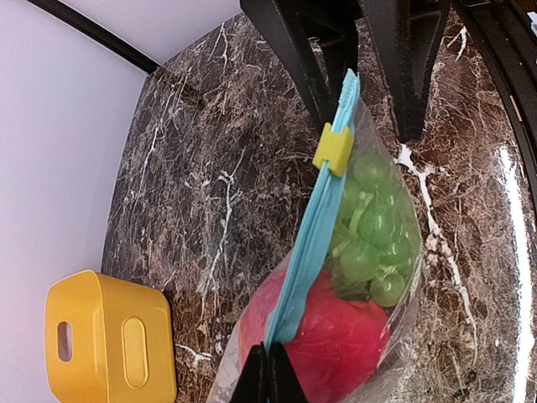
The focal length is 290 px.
Relative to my gripper, is the bag at pixel (x=338, y=301) on the left or the right? Answer in a sentence.
The lateral correction needed for the bag at pixel (x=338, y=301) is to the right.
What lateral correction lines the TCP up with the red fruit at pixel (x=338, y=344)? Answer in a sentence.
The left-right offset of the red fruit at pixel (x=338, y=344) with respect to the end effector is 2.7 cm right.
What is the remaining forward travel for the fingers to reach the red fruit at pixel (x=338, y=344)? Answer in a sentence.
The forward offset of the red fruit at pixel (x=338, y=344) from the gripper's fingertips along the approach axis is 0.6 cm.
fingertips to the bag at pixel (x=338, y=301), forward component along the gripper's axis only? Answer in a sentence.
Measured along the approach axis, the fingertips are short of the bag at pixel (x=338, y=301) by 2.1 cm.
